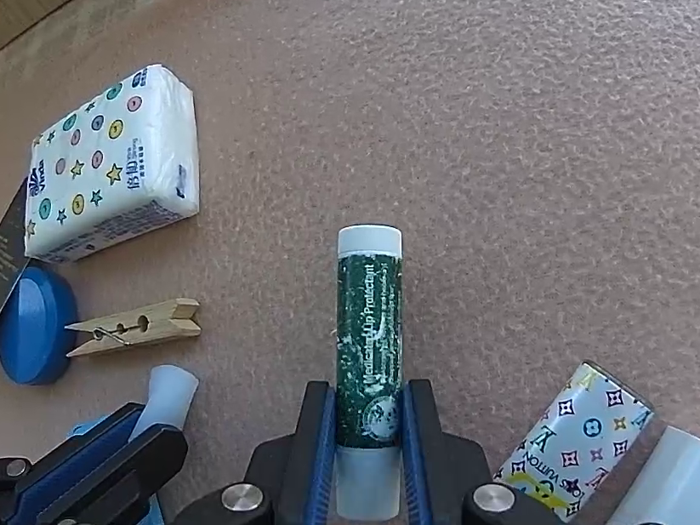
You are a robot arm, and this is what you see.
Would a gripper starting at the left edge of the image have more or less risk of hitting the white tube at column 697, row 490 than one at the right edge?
Less

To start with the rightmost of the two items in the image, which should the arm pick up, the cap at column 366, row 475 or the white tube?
The white tube

